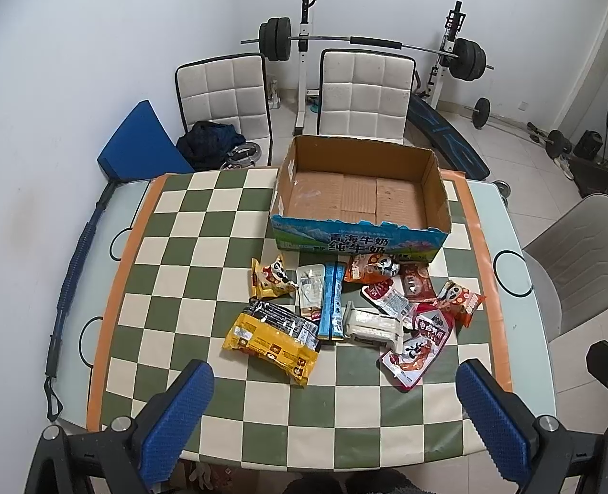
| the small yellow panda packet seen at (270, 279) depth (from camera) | 22.1 inches. |
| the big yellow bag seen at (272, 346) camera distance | 18.9 inches. |
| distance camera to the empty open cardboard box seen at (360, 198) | 27.2 inches. |
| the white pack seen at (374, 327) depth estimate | 19.6 inches. |
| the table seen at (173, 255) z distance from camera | 25.1 inches. |
